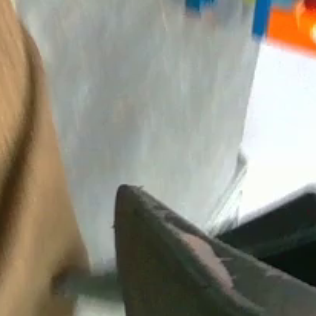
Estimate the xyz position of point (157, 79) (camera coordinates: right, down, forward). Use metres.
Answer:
(-0.002, -0.045, 0.392)

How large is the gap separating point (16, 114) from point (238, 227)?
13.8cm

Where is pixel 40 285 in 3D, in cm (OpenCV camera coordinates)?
(-4.9, 5.3, 27.6)

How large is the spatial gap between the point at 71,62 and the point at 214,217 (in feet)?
1.414

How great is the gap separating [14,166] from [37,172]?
0.040ft

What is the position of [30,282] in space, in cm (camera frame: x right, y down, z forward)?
(-5.1, 5.0, 26.4)

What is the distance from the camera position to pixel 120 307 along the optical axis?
308 mm

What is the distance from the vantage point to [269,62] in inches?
25.86

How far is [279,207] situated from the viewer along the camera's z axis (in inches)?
12.39

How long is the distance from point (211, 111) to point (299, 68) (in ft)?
0.495

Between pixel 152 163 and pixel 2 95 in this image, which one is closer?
pixel 2 95

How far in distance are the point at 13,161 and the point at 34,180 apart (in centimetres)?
1.4

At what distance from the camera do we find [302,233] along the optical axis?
304 millimetres

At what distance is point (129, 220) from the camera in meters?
0.132

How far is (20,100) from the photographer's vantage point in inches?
8.30

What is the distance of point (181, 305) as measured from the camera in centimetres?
10.2

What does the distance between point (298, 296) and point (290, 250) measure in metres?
0.217

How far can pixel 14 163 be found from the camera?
0.735 ft

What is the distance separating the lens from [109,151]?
0.365m
